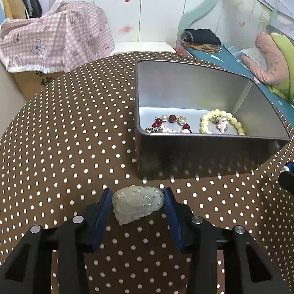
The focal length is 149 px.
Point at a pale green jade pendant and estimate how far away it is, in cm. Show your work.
Location: (136, 204)
Opposite edges: (131, 185), (143, 216)
Span in pixels = sqrt((143 - 131)^2 + (216 - 185)^2) = 33 px
Real span: about 2.7 cm
Distance = focal length * real span / span in pixels = 149 * 2.7 / 33 = 12.2 cm
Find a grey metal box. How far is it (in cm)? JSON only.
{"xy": [188, 152], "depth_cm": 9.4}
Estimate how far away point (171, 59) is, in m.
0.264
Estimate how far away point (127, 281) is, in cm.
9.0
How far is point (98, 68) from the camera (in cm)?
24.1
